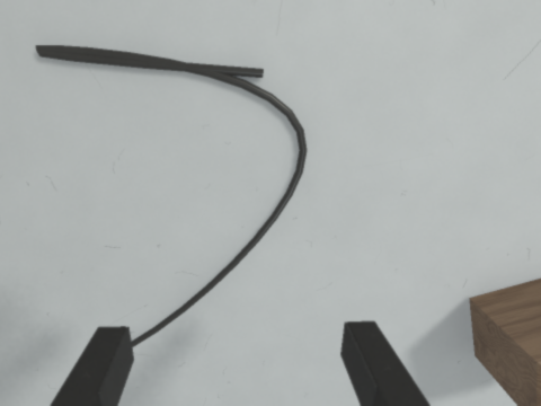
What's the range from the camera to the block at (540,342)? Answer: It's roughly 7.0 inches from the lens.
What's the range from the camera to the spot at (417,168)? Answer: It's roughly 7.1 inches from the lens.
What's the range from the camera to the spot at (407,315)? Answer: It's roughly 8.5 inches from the lens.
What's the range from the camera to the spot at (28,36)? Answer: It's roughly 5.3 inches from the lens.
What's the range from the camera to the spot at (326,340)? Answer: It's roughly 8.5 inches from the lens.
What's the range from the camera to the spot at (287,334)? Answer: It's roughly 8.4 inches from the lens.
